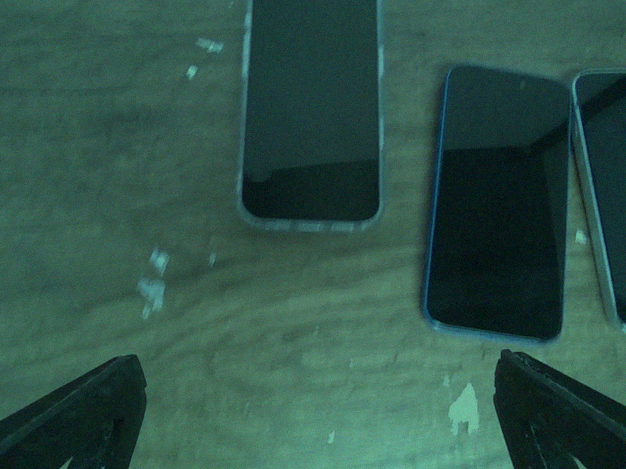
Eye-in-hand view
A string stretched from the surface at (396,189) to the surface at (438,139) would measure 4 cm.
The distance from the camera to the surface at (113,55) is 21 cm.
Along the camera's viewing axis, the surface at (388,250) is 20 cm out.
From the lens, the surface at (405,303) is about 19 cm away.
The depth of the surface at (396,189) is 21 cm.
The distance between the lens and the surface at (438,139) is 21 cm.
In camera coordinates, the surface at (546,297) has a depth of 19 cm.
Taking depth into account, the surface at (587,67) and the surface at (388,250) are 17 cm apart.
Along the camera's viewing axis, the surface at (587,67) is 23 cm out.
